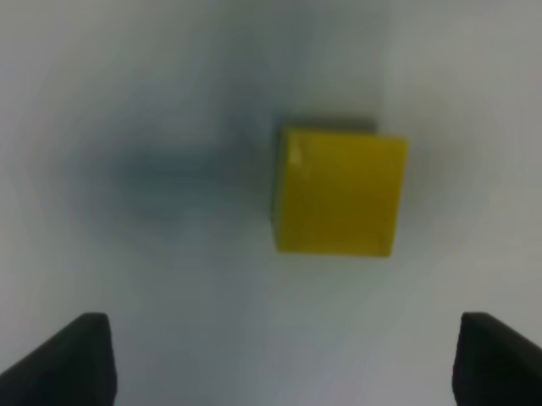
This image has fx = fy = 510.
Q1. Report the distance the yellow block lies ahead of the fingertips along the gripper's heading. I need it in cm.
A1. 5.7cm.

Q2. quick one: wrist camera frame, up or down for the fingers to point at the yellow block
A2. Up.

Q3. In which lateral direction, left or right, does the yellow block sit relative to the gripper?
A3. Right.

